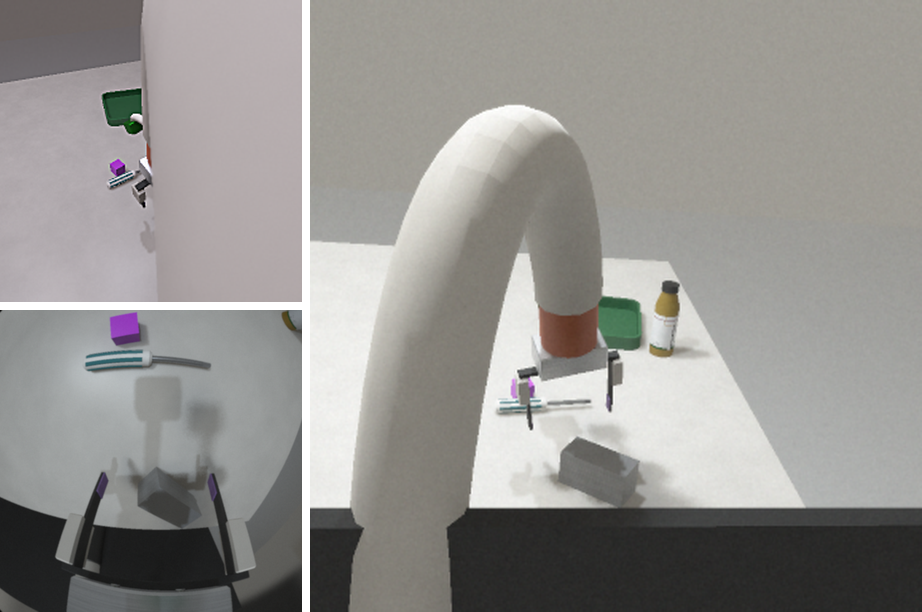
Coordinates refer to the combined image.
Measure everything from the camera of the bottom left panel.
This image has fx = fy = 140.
Distance from the end of the fingers to the screwdriver seen at column 131, row 360, please.
[a] 21.8 centimeters
[b] 12.3 centimeters
[c] 7.0 centimeters
[b] 12.3 centimeters
Forward gap along the tool axis between gripper tips and the block seen at column 167, row 499?
0.6 centimeters.
How far laterally do the gripper fingers have to travel to be aligned with the block seen at column 167, row 499?
Right by 1.0 centimeters.
